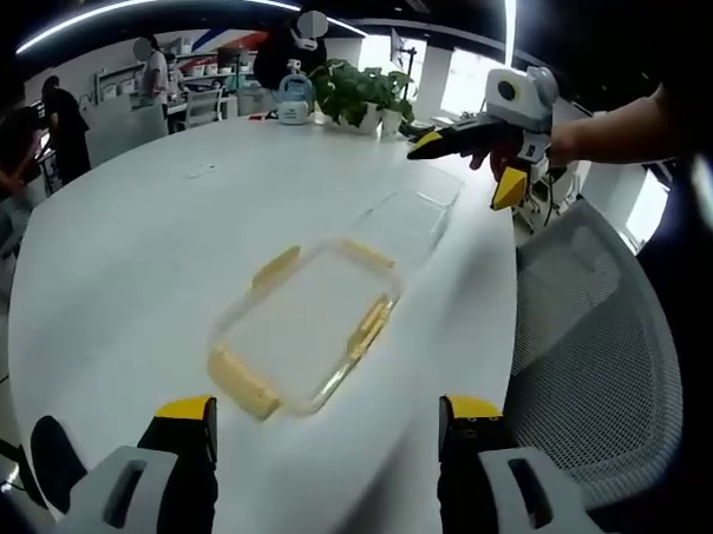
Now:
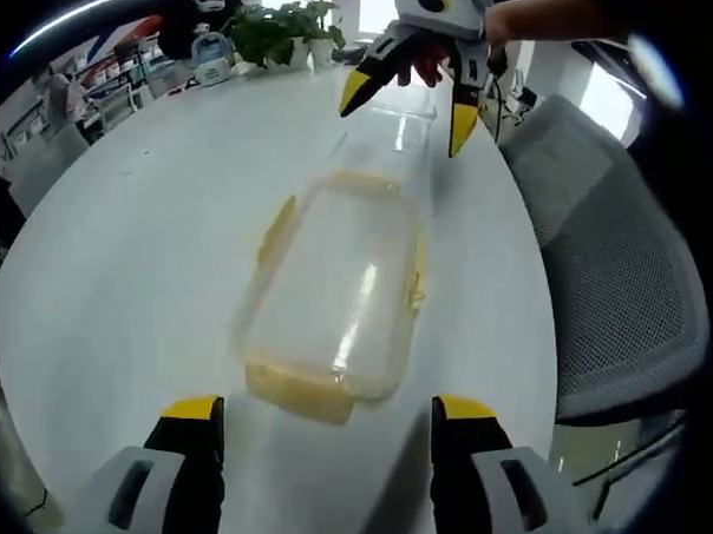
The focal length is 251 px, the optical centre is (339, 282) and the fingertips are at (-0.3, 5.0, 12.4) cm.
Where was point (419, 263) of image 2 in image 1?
[366, 324]
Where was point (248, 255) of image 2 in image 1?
[248, 276]
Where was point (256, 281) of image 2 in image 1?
[246, 299]
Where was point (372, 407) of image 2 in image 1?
[291, 418]
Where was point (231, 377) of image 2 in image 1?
[198, 354]
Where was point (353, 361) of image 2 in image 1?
[290, 378]
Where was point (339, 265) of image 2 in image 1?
[312, 311]
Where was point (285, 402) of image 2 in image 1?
[227, 386]
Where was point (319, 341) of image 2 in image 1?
[274, 357]
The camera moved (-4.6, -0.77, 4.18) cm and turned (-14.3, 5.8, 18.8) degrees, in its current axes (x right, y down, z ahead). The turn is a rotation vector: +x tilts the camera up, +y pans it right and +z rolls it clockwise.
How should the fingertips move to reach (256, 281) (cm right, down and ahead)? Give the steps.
Match in image 1: (246, 299)
Lens distortion: small
Corrected for the turn = (246, 299) rotated by (14.3, -5.8, -18.8) degrees = (217, 271)
Disparity in x = 217 − 256 = -39 px
Pixels from centre = 217 − 339 = -122 px
Depth = (focal length × move right − pixels from centre × move ahead) ÷ disparity = (251 × (-4.6) − (-122) × 4.18) ÷ (-39) = (-1154.6 − (-509.96)) ÷ (-39) = -644.64 ÷ (-39) = 16.5 cm
Right of the camera ≈ -5.6 cm
Down from the camera ≈ -0.1 cm
From the fingertips = (right, down, depth) − fingertips = (-5.6, -0.1, 16.5) − (-0.3, 5.0, 12.4) = (-5.3, -5.1, 4.1) cm
Between the fingers? no
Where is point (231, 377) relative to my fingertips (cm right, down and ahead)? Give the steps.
Match in image 1: (198, 354)
Lens distortion: too large to triangulate
Depth ≈ 13.8 cm
Right of the camera ≈ -6.7 cm
Down from the camera ≈ 5.9 cm
From the fingertips = (right, down, depth) − fingertips = (-6.7, 5.9, 13.8) − (-0.3, 5.0, 12.4) = (-6.4, 0.9, 1.4) cm
Between the fingers? no
